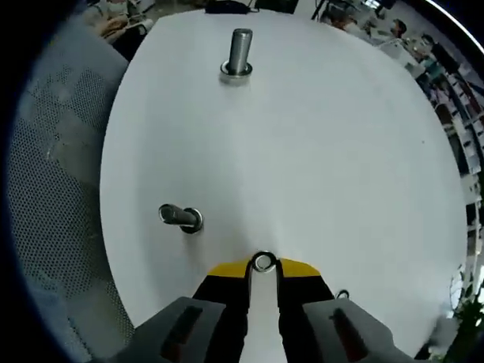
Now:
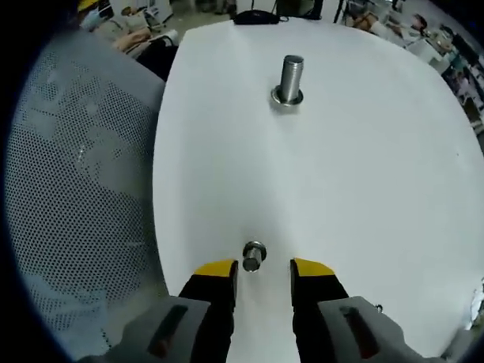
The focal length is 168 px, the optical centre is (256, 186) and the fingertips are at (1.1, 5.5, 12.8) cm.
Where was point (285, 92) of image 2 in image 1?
[234, 64]
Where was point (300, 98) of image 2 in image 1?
[248, 70]
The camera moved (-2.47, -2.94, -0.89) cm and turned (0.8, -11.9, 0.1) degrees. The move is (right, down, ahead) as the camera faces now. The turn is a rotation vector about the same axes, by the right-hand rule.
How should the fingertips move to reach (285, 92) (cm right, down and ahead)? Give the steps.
Match in image 1: (234, 64)
Lens distortion: too large to triangulate
Depth ≈ 15.6 cm
Right of the camera ≈ 3.1 cm
Down from the camera ≈ -10.0 cm
Offset = (right, down, depth) - fingertips = (3.1, -10.0, 15.6) - (1.1, 5.5, 12.8) = (2.0, -15.5, 2.8) cm
Is that point where the fingertips would close? no
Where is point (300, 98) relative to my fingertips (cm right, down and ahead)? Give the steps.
Match in image 1: (248, 70)
Lens distortion: too large to triangulate
Depth ≈ 16.5 cm
Right of the camera ≈ 4.9 cm
Down from the camera ≈ -9.9 cm
Offset = (right, down, depth) - fingertips = (4.9, -9.9, 16.5) - (1.1, 5.5, 12.8) = (3.8, -15.4, 3.7) cm
Is that point where the fingertips would close? no
